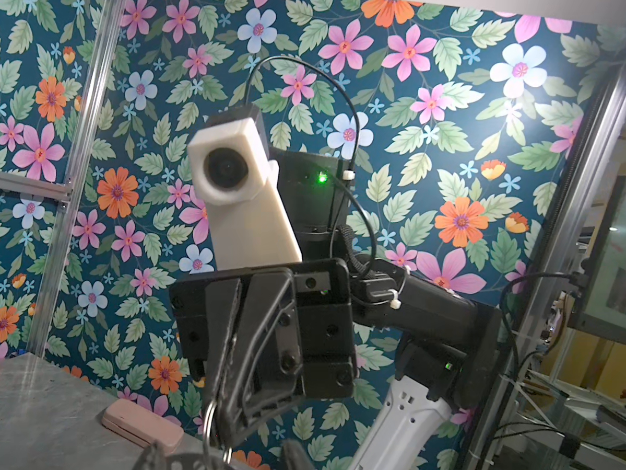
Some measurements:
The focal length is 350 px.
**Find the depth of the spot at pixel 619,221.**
618 millimeters

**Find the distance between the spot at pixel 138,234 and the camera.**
791 millimeters

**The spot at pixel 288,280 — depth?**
180 millimeters

